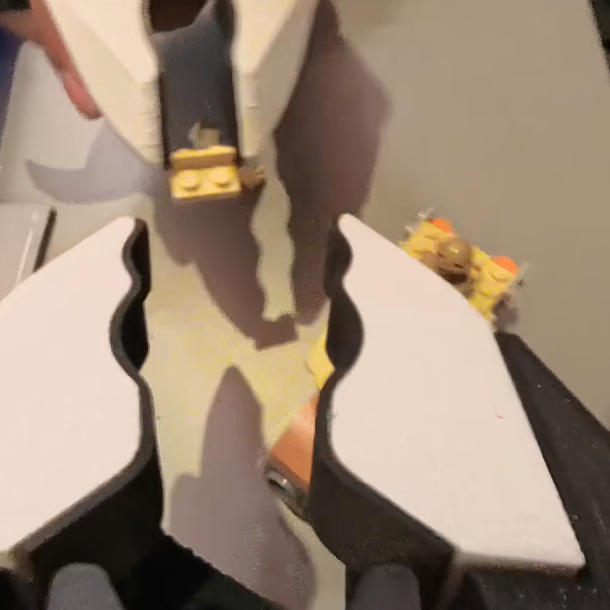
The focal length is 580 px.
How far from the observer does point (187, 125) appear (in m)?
0.25

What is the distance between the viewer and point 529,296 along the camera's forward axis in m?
0.22

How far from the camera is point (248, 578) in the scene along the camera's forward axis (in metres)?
0.20

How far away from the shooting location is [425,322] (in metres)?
0.10

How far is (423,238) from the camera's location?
0.19 meters

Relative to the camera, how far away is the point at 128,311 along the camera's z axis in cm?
9.5

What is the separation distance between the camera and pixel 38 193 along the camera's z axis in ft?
0.80

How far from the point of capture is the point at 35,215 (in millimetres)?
235
